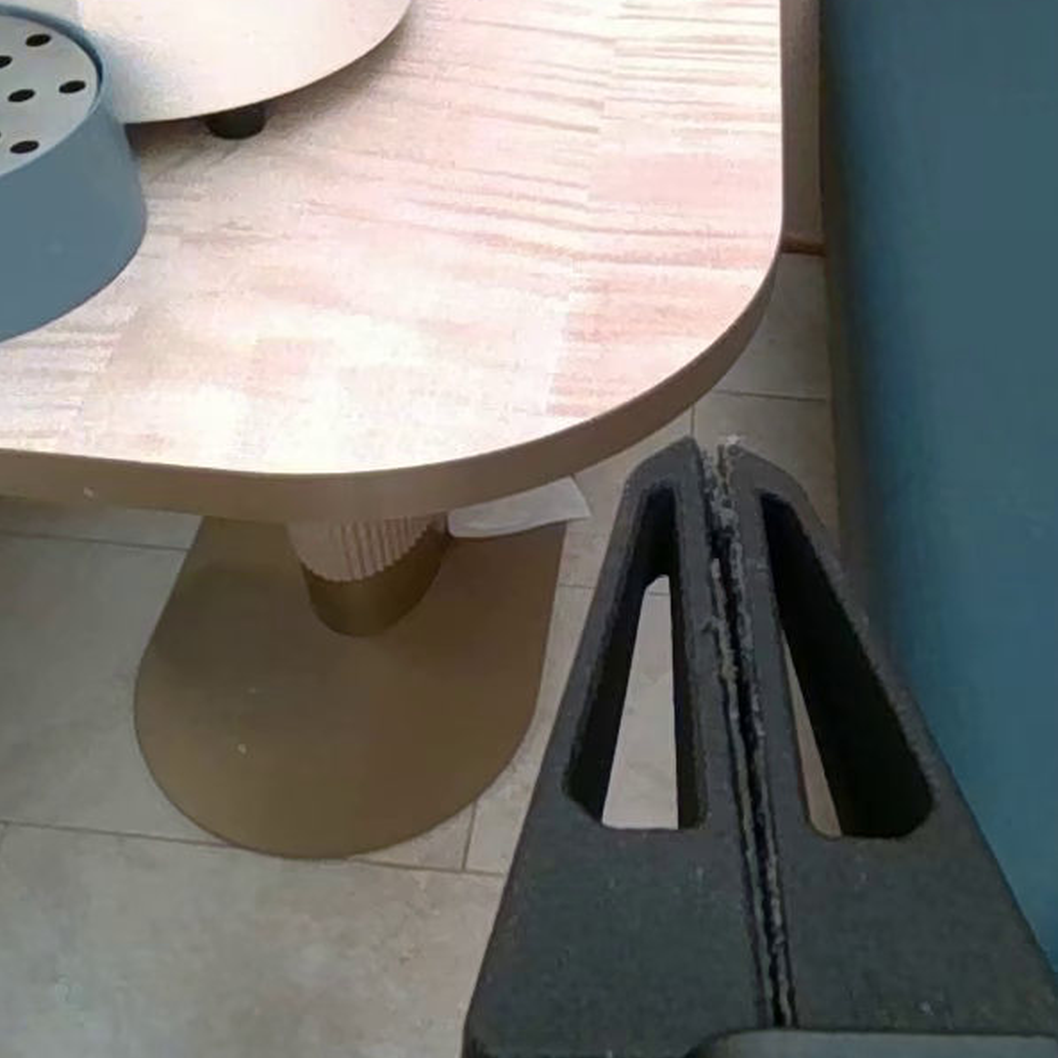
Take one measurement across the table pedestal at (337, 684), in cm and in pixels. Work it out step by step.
True size ≈ 38.4 cm
Endpoints: (139, 672), (536, 698)
Size in pixels = sqrt((536 - 139)^2 + (698 - 672)^2) = 398 px
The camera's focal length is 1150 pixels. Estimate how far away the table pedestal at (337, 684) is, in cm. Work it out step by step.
Depth = focal length * true size / size in pixels = 1150 * 38.4 / 398 = 111.0 cm
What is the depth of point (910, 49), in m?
1.069
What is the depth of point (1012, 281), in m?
0.840
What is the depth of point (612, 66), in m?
0.468
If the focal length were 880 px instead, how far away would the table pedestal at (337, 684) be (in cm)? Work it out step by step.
Depth = focal length * true size / size in pixels = 880 * 38.4 / 398 = 84.9 cm
